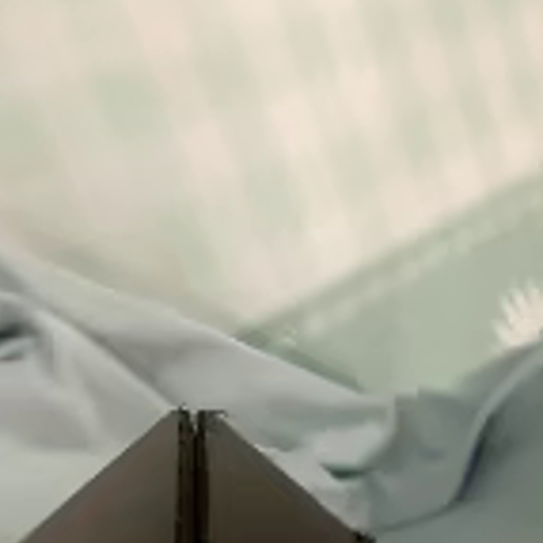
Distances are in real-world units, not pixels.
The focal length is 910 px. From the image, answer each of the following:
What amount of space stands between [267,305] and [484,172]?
237 mm

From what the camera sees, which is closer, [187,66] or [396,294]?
[187,66]

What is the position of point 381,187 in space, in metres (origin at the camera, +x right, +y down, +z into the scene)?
(0.073, -0.055, 0.616)

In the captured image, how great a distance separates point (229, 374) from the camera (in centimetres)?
51.9

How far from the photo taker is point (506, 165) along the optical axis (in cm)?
71.0

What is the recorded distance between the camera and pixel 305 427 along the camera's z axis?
0.553 m

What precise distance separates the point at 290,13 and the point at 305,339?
20.1 centimetres

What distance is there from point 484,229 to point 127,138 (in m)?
0.310

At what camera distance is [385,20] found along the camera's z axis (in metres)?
0.629

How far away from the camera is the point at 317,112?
0.580 m

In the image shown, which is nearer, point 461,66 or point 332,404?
point 332,404

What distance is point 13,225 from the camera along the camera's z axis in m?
0.436

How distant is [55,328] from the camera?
0.448 metres

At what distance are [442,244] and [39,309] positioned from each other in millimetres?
315

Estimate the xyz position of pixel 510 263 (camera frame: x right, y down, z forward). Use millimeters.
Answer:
(179, -5, 701)

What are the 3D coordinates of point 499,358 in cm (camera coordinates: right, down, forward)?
(16.4, 6.3, 67.0)

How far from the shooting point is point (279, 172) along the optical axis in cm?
55.5

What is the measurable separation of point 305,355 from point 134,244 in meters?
0.136

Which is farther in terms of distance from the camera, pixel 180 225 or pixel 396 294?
pixel 396 294

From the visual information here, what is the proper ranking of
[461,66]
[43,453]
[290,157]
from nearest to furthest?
1. [43,453]
2. [290,157]
3. [461,66]

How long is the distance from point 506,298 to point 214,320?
0.273m

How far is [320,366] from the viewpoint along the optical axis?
1.851 ft

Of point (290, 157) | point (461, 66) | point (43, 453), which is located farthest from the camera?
point (461, 66)
